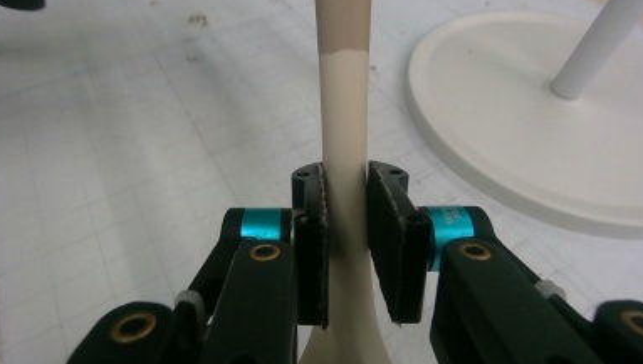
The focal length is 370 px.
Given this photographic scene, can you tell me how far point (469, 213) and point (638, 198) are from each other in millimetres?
182

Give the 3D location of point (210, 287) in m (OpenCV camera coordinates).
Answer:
(-0.021, 0.020, 0.068)

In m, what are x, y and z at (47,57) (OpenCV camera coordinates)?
(-0.211, -0.096, 0.271)

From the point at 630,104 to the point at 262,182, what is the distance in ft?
0.80

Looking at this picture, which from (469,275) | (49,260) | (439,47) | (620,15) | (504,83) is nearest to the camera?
(469,275)

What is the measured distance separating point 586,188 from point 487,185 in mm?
51

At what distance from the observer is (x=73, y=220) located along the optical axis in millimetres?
188

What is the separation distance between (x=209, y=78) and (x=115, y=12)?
0.438 ft

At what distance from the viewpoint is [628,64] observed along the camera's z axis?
0.27 meters

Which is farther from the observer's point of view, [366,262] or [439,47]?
[439,47]

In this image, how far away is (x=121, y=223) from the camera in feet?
0.62

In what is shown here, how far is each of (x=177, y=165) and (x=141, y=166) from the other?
0.02m

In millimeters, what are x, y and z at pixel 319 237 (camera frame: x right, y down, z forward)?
(0, 11, 75)

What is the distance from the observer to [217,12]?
0.32m

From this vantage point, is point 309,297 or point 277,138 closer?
point 309,297

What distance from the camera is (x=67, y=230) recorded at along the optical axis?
7.25 inches

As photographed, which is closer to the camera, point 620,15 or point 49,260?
point 49,260

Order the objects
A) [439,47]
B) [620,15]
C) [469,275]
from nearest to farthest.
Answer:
1. [469,275]
2. [620,15]
3. [439,47]

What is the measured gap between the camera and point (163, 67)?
0.878 feet

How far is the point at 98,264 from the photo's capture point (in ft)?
0.57

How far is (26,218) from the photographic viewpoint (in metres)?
0.19

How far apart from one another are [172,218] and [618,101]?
0.953 feet

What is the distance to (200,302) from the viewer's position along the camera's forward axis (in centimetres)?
6.4
